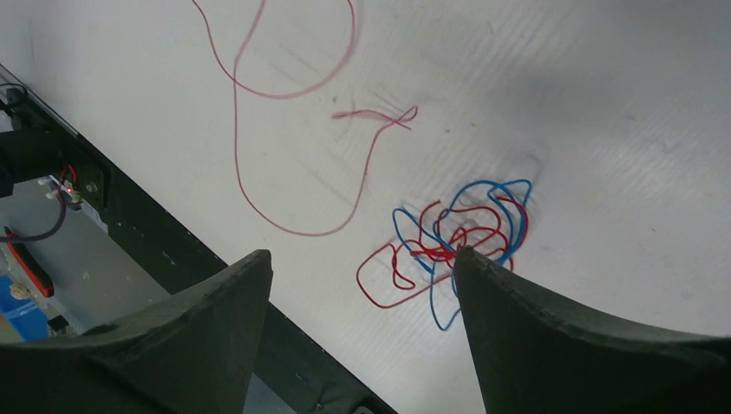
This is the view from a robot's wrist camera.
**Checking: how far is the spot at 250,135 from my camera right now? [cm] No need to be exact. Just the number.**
32

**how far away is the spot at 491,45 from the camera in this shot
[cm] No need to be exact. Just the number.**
21

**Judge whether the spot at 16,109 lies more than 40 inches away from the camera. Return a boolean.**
false

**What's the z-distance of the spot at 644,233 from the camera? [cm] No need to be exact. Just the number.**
21

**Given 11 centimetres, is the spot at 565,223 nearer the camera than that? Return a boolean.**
false

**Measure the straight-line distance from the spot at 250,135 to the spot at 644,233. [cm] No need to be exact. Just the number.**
29

